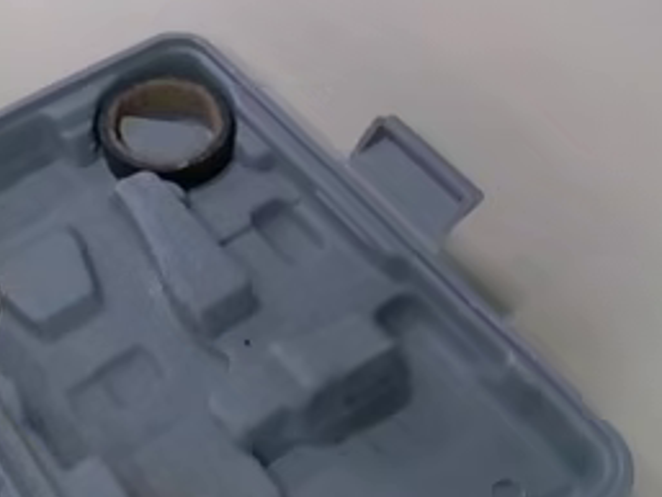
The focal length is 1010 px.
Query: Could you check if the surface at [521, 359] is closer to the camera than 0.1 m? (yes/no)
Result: no
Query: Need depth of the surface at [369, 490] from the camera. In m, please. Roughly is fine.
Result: 0.25 m
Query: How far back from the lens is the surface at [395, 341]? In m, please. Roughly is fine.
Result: 0.27 m
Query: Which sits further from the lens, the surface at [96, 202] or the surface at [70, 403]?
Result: the surface at [96, 202]
